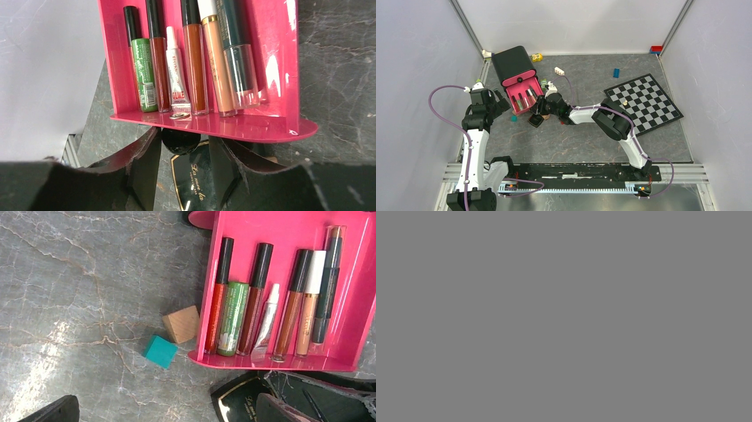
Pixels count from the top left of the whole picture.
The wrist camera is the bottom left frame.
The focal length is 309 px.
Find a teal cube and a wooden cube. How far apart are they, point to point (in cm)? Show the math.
Teal cube: at (159, 350), depth ≈ 30.1 cm
Wooden cube: at (181, 324), depth ≈ 30.0 cm
Gap across the image ≈ 3.3 cm
Depth gap = 30.1 - 30.0 = 0.1 cm
Total distance = √(gap across the image² + depth gap²) = √(3.3² + 0.1²) = 3.3 cm
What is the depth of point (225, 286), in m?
0.270
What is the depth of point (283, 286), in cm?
29.0
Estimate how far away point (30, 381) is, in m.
0.297
